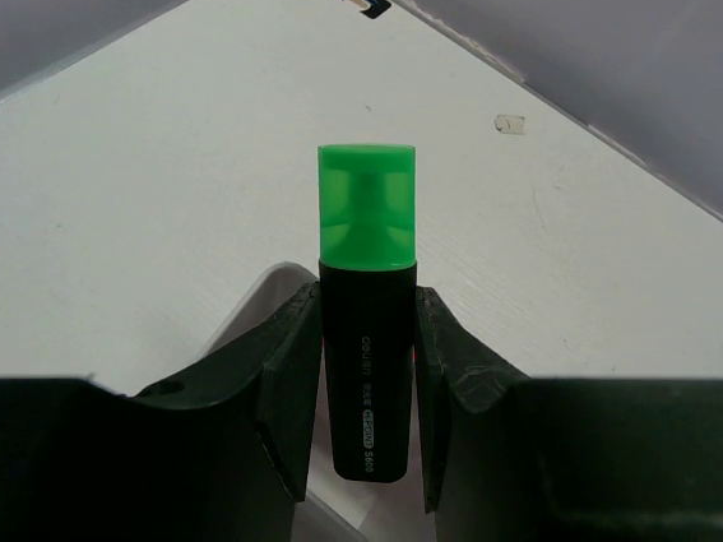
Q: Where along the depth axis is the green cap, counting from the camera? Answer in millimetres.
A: The camera is 123 mm from the green cap.
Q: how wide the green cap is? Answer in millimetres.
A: That'd be about 24 mm.
